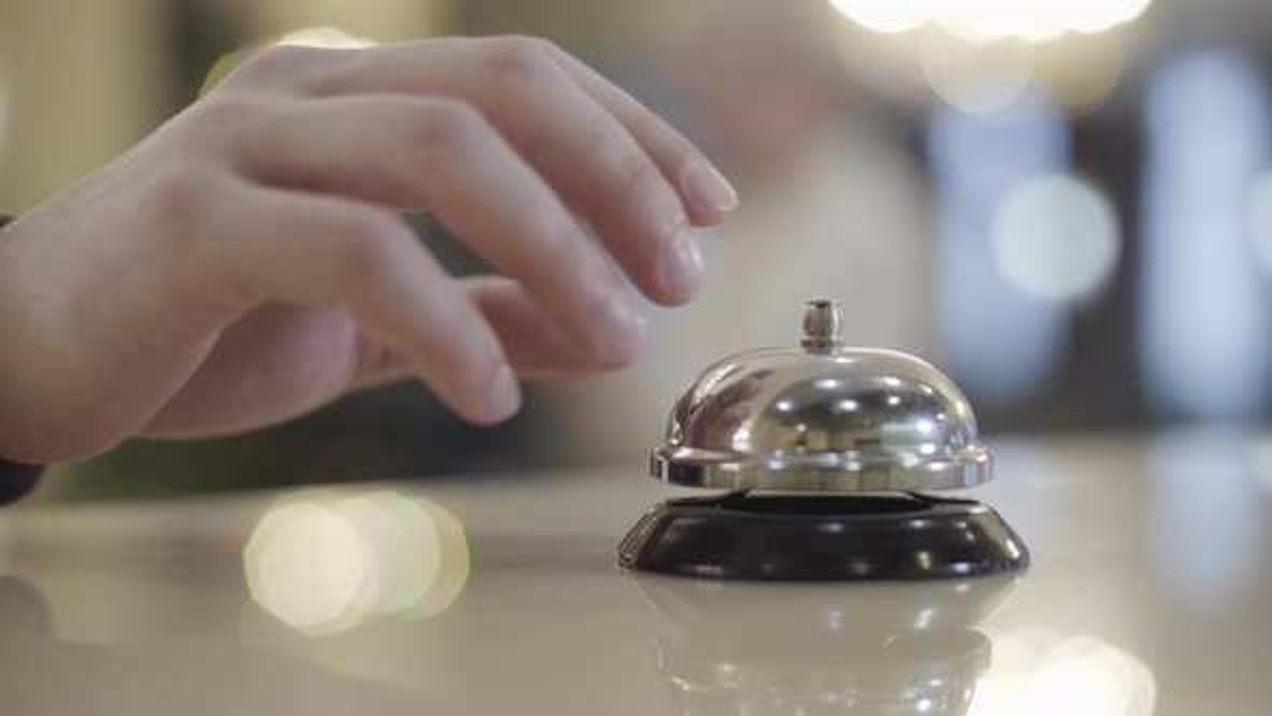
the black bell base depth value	0.471 meters.
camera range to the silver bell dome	0.469 meters.
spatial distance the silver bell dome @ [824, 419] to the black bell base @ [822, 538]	0.025 meters.
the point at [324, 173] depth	0.457 meters.
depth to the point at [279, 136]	0.459 meters.
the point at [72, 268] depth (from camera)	0.505 meters.
